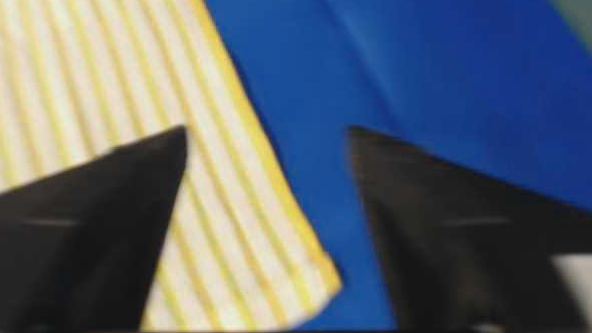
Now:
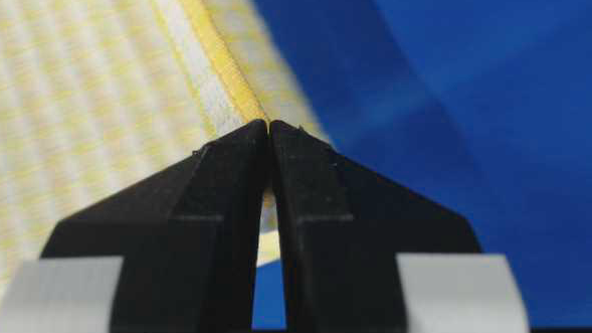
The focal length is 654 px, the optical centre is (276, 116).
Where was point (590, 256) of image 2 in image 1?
out of view
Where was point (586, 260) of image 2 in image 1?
out of view
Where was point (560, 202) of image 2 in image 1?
out of view
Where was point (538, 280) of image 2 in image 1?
out of view
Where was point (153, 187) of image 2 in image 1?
on the gripper
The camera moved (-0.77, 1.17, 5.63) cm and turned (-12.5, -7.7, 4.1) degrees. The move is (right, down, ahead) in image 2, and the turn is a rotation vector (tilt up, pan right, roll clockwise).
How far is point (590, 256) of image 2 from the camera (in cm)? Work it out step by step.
In image 1: out of view, so can't triangulate
Estimated depth ≈ 22.2 cm
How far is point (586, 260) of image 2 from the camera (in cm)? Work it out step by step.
In image 1: out of view, so can't triangulate
Estimated depth ≈ 22.1 cm
